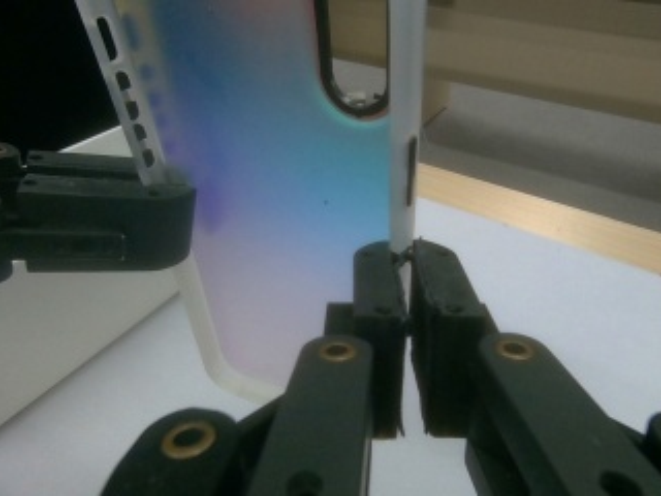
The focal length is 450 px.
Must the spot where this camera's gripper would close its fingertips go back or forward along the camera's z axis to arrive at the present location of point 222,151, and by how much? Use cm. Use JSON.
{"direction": "forward", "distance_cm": 2.7}

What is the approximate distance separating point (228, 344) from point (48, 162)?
0.103 meters

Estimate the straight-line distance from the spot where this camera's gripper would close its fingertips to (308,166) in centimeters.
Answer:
4.2

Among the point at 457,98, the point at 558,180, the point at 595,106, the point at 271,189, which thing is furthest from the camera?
the point at 457,98

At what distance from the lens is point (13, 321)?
244mm

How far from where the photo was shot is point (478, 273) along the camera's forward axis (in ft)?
1.157

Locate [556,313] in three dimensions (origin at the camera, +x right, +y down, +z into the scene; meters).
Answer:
(0.166, 0.048, 0.318)

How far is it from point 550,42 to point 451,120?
2.604ft

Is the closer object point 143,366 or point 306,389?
point 306,389

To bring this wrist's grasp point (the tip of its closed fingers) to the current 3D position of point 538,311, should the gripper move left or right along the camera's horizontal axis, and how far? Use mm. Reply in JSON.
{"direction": "right", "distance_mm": 136}

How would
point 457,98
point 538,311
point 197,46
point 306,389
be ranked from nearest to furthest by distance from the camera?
point 306,389
point 197,46
point 538,311
point 457,98

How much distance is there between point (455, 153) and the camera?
1.947 m

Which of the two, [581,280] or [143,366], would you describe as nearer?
[143,366]

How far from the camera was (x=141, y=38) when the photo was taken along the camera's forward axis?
0.112 metres

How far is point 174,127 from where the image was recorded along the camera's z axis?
0.133 meters

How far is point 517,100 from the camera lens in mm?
2403

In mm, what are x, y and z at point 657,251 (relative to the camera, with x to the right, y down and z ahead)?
(304, 3, 395)

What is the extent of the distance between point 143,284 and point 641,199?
6.212ft

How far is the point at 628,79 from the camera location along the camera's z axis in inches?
53.84

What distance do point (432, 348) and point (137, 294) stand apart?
27.3cm

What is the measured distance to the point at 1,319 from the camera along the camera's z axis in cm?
23.8

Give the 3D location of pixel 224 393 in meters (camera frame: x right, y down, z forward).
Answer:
(-0.065, 0.089, 0.279)

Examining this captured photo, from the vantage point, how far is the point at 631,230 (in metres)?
0.421

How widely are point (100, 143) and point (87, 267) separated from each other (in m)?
0.267

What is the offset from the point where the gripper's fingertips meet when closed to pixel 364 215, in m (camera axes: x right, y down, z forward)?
(-0.006, -0.016, 0.024)

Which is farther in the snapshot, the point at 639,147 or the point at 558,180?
the point at 639,147

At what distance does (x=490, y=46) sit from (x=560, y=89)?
0.287 m
